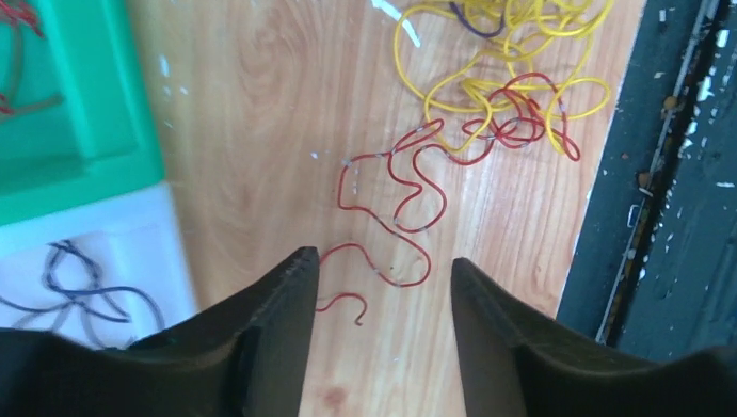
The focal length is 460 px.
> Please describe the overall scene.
A wooden surface holds a loose, winding red strand and a tangle of yellow strands. Green and white containers with more strands inside stand on the left, and a dark strip runs along the right. Two dark gripper fingers extend into view from the bottom.
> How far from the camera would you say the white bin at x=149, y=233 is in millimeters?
About 197 millimeters
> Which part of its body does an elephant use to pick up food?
Its trunk.
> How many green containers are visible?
One.
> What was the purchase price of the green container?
The photo cannot show that.
